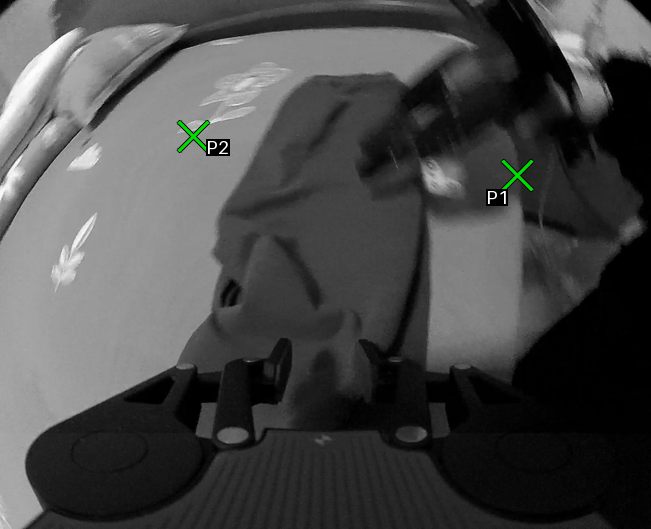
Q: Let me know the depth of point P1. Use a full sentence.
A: Point P1 has a depth from the camera of 27.1cm.
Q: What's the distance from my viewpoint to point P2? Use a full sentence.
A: The distance between the lens and point P2 is 39.0cm.
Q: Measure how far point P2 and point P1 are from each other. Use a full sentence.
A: Taking depth into account, point P2 and point P1 are 43.5cm apart.
